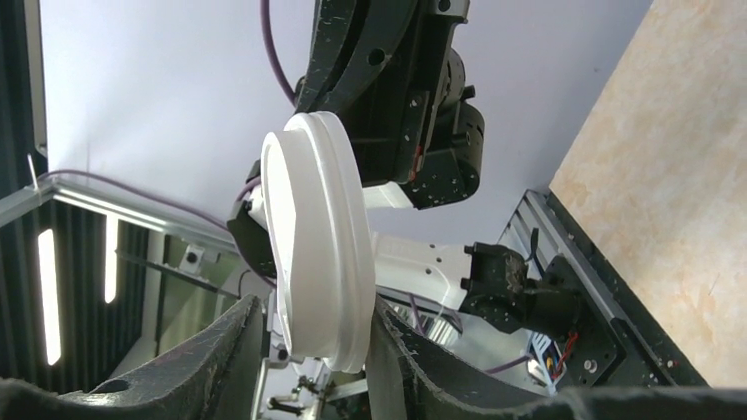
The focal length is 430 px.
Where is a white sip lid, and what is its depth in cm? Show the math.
Location: (315, 212)
Opposite edges: (304, 114), (335, 370)
Size in pixels = √((335 - 304)² + (370 - 114)²) = 258 px
Real size ≈ 8.1 cm
Distance = focal length × real size / size in pixels = 430 × 8.1 / 258 = 13.5 cm
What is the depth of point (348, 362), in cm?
13.3
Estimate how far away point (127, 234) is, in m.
3.955
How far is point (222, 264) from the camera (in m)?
0.941
